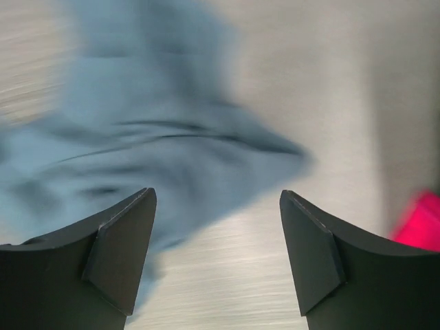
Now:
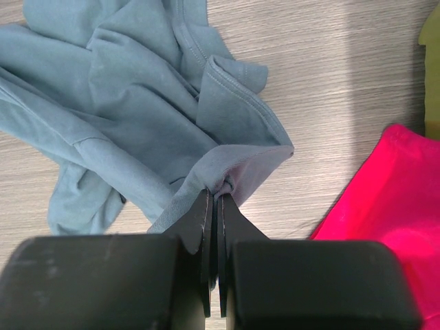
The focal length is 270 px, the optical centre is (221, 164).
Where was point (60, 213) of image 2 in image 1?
hidden
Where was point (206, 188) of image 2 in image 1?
moved
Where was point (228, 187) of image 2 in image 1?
moved
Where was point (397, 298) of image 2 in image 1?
on the gripper
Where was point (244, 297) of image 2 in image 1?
on the gripper
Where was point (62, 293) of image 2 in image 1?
on the gripper
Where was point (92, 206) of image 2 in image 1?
hidden
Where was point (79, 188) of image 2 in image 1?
hidden
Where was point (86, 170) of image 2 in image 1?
hidden
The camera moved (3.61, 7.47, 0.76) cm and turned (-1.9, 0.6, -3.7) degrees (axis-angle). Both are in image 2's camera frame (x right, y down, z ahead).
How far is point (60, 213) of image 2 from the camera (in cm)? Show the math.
In image 1: hidden, so can't triangulate
Depth by eye ≈ 29.2 cm
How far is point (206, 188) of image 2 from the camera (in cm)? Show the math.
In image 1: it moved, so can't triangulate
Depth by eye ≈ 13.7 cm
